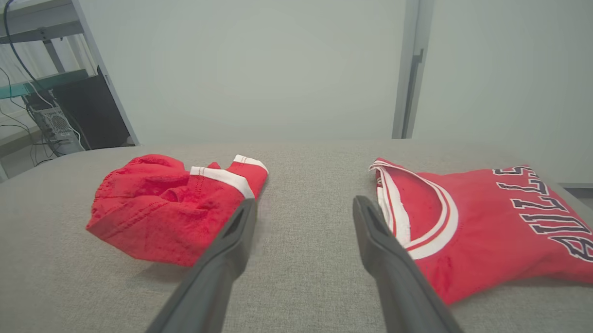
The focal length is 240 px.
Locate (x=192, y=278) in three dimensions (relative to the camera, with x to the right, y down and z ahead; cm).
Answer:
(-3.0, 3.2, 6.6)

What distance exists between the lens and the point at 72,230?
0.302 meters

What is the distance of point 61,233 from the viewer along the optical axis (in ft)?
0.986

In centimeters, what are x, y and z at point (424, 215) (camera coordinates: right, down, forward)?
(13.3, 5.1, 24.2)

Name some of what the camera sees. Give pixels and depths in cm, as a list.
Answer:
- shorts [161, 212]: 20.3 cm
- jersey [486, 222]: 22.3 cm

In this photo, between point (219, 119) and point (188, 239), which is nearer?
point (188, 239)

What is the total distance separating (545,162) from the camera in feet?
2.489

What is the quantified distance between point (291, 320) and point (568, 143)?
104.6 cm

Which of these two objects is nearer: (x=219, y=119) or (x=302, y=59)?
(x=302, y=59)

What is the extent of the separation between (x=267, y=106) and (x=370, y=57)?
13.69 inches

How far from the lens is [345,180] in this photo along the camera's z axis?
0.345 metres

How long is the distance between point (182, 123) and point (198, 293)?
3.111 ft

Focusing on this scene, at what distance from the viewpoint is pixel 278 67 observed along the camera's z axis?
0.753 metres

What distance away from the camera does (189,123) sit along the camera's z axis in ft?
2.938

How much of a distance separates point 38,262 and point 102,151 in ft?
1.266

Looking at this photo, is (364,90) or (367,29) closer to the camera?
(367,29)

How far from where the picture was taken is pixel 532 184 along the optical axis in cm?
26.7

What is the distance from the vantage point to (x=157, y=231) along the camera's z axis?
20.1 cm
